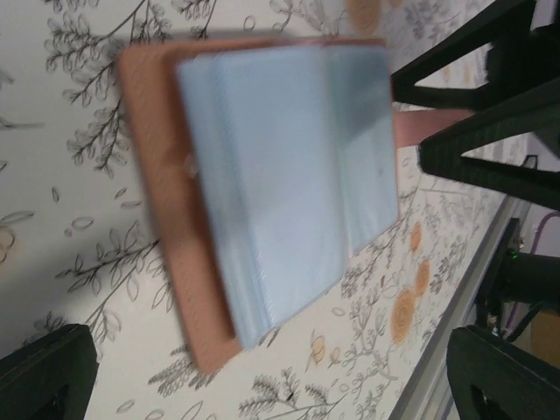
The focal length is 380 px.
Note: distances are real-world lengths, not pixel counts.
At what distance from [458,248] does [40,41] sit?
0.365 meters

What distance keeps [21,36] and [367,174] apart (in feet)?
0.496

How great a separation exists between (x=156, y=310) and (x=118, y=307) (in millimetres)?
12

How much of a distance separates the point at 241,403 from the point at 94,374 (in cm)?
7.0

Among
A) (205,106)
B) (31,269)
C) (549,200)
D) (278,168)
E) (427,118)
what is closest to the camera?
(31,269)

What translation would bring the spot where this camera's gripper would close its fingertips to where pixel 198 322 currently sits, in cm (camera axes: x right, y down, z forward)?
(-2.5, 0.3, 2.8)

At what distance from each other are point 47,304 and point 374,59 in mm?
171

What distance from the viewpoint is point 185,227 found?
116mm

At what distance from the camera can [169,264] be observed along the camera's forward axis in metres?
0.114

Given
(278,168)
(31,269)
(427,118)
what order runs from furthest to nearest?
(427,118) > (278,168) > (31,269)

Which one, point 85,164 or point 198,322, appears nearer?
point 85,164

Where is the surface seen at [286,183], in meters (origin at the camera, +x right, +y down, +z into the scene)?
(0.002, -0.009, 0.135)

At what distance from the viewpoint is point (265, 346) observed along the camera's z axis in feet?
0.509

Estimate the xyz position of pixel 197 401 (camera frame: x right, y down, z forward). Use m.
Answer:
(-0.028, 0.066, 0.129)

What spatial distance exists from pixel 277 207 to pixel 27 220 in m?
0.075

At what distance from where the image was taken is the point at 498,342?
8.0 centimetres

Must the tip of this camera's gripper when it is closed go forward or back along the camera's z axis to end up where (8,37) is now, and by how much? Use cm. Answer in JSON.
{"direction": "back", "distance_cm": 1.7}

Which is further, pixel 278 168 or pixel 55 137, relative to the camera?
pixel 278 168

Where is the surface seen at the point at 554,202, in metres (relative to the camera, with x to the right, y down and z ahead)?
(0.113, -0.003, 0.159)

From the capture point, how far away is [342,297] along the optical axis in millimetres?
200

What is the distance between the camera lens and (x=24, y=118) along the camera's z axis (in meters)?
0.082

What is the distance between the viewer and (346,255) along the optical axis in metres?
0.177

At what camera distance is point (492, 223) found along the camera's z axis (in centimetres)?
48.5

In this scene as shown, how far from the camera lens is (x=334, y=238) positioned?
0.531 ft

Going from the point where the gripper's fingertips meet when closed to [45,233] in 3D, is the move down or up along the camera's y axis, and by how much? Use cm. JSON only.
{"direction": "up", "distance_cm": 2.9}

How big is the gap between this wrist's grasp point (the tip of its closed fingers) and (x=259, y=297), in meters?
0.036

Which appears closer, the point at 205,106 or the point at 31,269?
the point at 31,269
